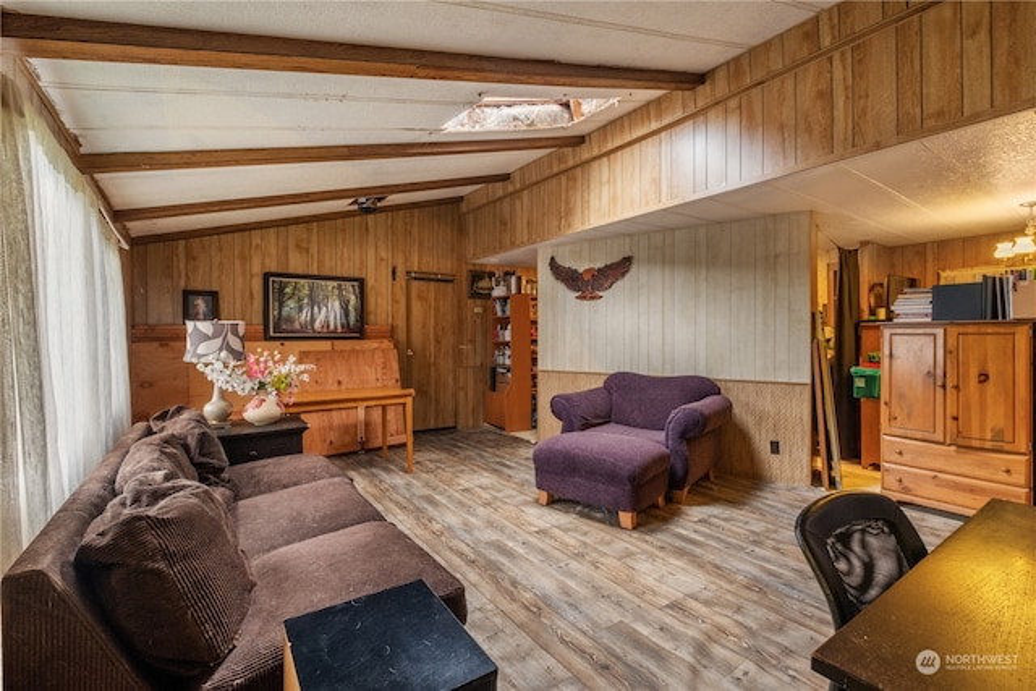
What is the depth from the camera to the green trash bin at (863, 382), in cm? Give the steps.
Edge pixels: (860, 365), (860, 399)
Actual span across the view ≈ 29.5 cm
Apparent span = 399 - 365 = 34 px
Focal length ≈ 470 px
Depth = focal length · actual span / apparent span = 470 · 29.5 / 34 = 407.8 cm
